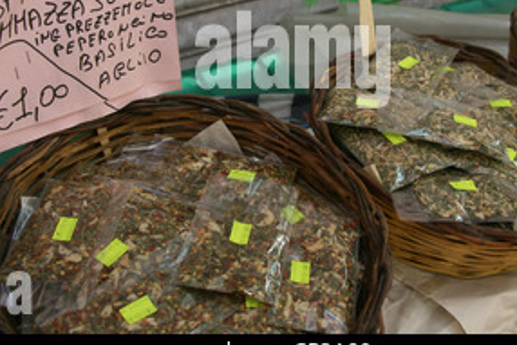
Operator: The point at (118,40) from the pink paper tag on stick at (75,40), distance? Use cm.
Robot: Best guess: 4.2cm.
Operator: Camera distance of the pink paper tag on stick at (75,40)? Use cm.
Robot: Around 66.1cm.
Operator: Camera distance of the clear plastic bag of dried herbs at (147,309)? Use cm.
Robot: Depth: 59.6cm.
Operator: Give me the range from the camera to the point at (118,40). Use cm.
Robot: Roughly 68.8cm from the viewpoint.
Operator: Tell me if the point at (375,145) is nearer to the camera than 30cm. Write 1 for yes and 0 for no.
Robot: 0
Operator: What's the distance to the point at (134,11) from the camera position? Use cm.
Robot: Somewhere near 68.8cm.
